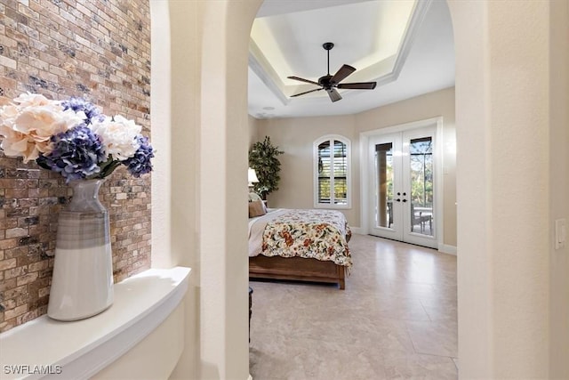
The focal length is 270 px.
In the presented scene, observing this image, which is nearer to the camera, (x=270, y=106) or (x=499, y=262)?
(x=499, y=262)

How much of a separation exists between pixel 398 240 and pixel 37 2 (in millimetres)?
6273

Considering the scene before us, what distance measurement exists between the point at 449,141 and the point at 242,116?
186 inches

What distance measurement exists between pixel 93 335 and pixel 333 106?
19.5ft

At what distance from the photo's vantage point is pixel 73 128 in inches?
28.7

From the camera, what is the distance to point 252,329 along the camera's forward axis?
2.40 m

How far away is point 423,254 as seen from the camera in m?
4.87

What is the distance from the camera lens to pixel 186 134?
4.29 feet

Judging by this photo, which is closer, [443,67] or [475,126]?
[475,126]

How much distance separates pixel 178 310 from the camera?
119 cm

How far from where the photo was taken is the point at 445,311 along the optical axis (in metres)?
2.70

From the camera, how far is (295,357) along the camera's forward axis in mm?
2025

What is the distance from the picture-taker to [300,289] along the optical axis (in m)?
3.30

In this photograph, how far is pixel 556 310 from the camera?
44.3 inches

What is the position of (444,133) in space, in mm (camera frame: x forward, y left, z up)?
(4941, -2975, 1061)

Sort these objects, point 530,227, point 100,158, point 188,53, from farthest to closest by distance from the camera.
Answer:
point 188,53 > point 530,227 > point 100,158

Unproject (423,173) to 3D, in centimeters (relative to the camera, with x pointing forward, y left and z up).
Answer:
(550, -289, 33)

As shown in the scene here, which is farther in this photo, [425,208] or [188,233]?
[425,208]

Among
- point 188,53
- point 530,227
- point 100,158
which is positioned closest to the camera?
point 100,158

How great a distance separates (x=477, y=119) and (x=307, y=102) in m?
4.89

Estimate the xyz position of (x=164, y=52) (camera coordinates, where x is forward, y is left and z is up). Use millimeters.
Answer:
(1233, 561, 637)

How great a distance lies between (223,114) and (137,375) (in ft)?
3.63

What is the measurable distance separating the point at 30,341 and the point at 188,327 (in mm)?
725
